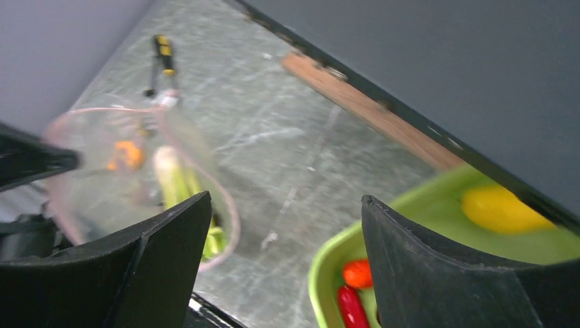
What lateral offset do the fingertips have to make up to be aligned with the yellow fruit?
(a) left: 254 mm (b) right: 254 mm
b
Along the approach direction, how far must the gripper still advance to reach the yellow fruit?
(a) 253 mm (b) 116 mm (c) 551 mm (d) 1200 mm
b
